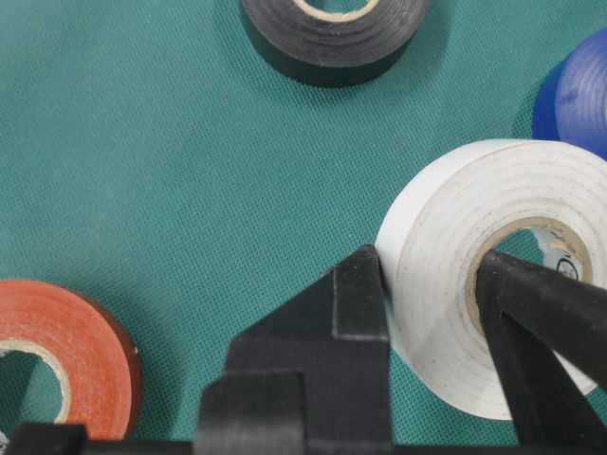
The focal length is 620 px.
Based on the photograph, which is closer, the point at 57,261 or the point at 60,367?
the point at 60,367

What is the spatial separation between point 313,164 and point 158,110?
0.195ft

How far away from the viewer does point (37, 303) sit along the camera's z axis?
194mm

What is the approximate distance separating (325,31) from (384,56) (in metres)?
0.02

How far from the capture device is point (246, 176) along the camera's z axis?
0.733 ft

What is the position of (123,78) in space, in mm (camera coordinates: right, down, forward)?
(-64, -58, 225)

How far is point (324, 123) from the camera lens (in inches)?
8.99

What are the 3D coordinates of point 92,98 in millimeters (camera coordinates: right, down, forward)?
(-75, -50, 223)

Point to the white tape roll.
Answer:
(455, 285)

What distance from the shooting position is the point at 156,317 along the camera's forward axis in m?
0.21

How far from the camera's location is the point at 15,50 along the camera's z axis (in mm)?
223

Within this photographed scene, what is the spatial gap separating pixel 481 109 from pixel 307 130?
67 millimetres

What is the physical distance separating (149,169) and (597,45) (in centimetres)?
16.5

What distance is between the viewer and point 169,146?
0.22 meters

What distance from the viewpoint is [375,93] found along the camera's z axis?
0.758 ft

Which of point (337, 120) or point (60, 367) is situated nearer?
point (60, 367)

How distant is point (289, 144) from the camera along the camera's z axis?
0.23 metres
